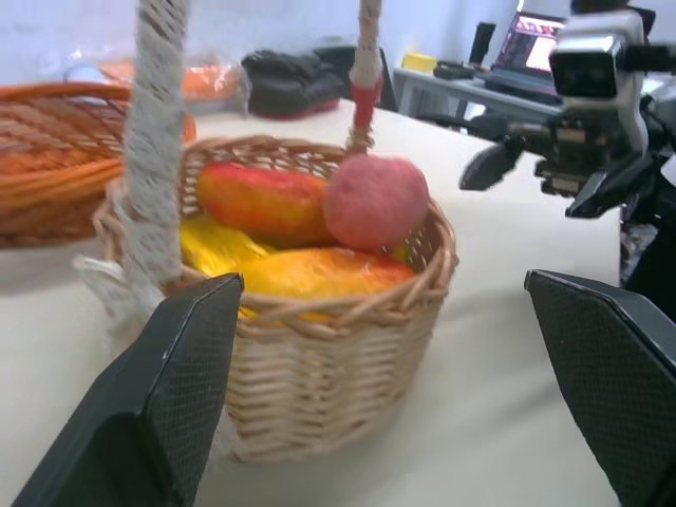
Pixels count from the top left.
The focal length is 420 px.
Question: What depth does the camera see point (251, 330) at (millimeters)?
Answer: 158 mm

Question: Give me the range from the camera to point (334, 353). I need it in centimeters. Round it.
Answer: 18 cm

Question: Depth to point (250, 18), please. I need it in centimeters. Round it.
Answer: 87 cm

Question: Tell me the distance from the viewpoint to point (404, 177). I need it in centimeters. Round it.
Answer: 23 cm

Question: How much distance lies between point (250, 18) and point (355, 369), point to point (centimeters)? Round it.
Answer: 90 cm

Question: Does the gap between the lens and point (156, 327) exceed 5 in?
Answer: no

